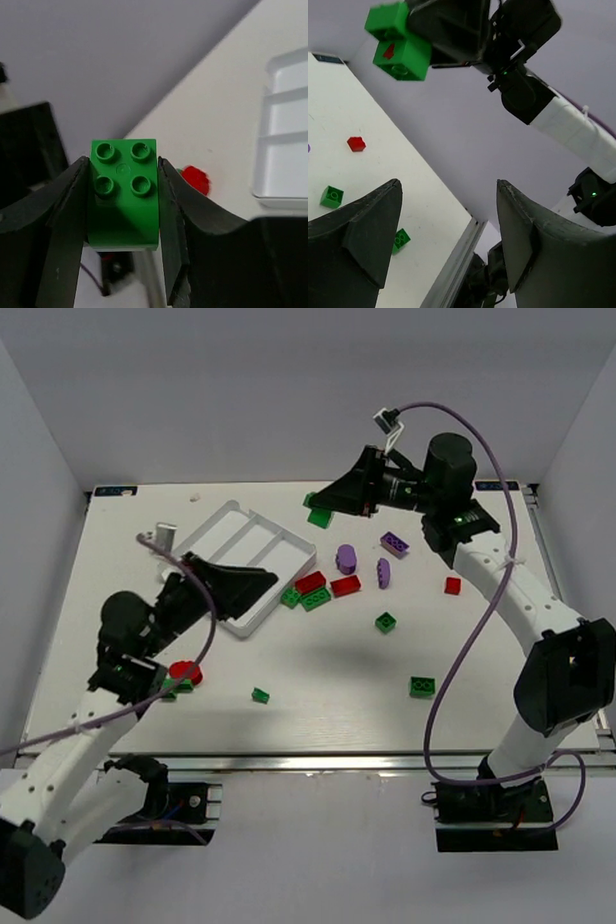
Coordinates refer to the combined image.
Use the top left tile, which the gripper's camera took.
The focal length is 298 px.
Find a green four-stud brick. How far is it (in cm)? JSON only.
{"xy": [122, 186], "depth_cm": 13.1}
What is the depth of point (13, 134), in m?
0.31
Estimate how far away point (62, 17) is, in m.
0.67
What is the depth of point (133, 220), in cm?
12.5
